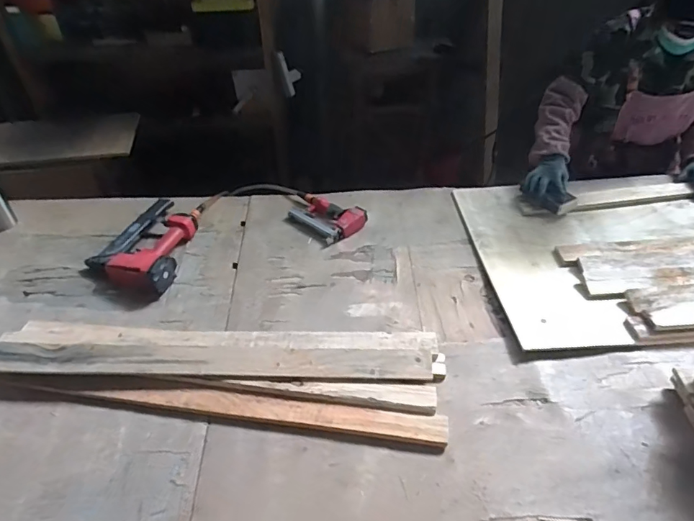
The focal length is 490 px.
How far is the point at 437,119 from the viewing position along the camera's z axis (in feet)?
7.361

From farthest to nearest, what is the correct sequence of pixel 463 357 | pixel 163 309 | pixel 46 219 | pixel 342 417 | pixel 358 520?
pixel 46 219
pixel 163 309
pixel 463 357
pixel 342 417
pixel 358 520

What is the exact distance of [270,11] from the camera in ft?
6.578

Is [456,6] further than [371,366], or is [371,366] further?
[456,6]

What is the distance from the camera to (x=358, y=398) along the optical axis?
0.938 metres

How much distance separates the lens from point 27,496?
31.67 inches

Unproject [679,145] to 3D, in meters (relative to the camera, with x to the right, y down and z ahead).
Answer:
(1.032, -0.357, 1.535)

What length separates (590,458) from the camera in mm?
858

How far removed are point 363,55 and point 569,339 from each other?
148.4 centimetres

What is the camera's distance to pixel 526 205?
1.383m

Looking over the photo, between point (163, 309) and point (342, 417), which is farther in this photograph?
point (163, 309)

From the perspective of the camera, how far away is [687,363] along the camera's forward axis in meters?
0.988

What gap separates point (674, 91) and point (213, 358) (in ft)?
4.686

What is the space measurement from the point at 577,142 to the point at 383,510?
128.2cm

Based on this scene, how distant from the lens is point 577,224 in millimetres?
1323

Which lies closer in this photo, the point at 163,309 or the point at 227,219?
the point at 163,309

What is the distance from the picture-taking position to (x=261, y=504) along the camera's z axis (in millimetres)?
825

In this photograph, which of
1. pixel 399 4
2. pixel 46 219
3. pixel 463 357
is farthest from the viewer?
pixel 399 4

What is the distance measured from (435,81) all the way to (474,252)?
1140 millimetres

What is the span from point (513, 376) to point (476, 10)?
1.792m

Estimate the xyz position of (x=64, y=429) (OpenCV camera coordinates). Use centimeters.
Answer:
(-51.1, 30.5, 89.3)

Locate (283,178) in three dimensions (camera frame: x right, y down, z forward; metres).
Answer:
(-0.302, -0.391, 2.342)

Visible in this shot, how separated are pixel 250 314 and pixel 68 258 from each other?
54.7 cm
